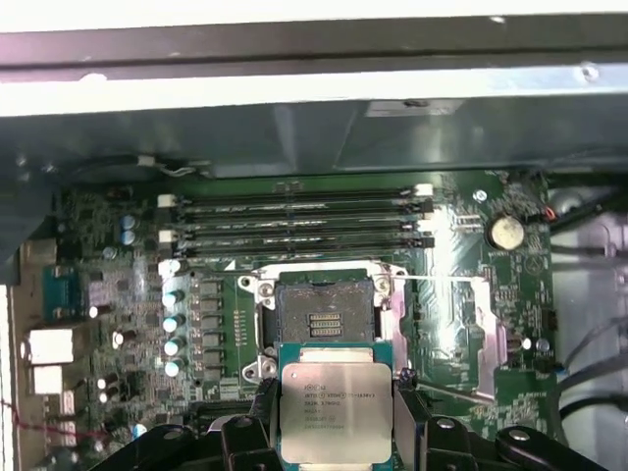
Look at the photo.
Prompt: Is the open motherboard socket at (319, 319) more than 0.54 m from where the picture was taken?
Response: no

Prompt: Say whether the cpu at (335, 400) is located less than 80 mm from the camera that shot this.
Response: no

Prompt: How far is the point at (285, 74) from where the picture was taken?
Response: around 8.9 cm

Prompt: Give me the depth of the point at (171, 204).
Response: around 22.2 cm

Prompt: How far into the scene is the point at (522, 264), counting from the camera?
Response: around 24.3 cm

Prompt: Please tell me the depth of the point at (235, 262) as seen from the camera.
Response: around 23.9 cm

